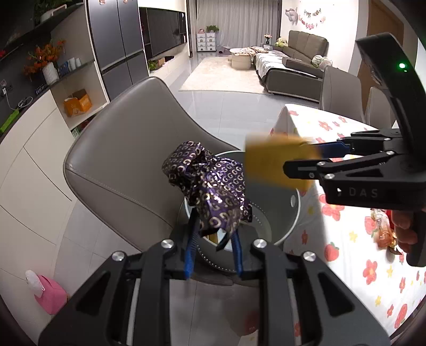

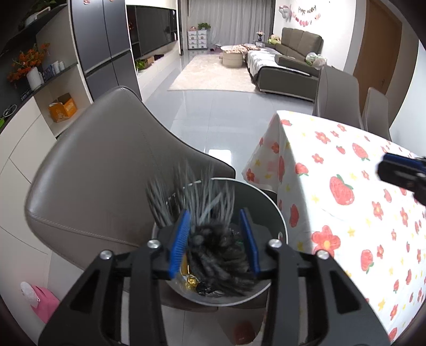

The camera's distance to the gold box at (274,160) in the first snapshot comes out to 17.1 centimetres.
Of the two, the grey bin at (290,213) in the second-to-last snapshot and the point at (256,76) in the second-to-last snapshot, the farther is the point at (256,76) in the second-to-last snapshot.
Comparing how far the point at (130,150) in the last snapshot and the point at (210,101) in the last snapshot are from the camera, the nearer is the point at (130,150) in the last snapshot.
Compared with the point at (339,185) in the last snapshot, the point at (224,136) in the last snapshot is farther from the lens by 126.1 centimetres.
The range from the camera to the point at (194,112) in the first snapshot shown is 187.5 centimetres.
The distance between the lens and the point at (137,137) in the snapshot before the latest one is 32.7 centimetres.
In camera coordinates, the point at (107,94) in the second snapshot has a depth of 27.6 centimetres.
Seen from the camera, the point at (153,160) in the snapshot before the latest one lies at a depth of 37.5 centimetres.
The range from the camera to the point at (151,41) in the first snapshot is 192.7 centimetres.
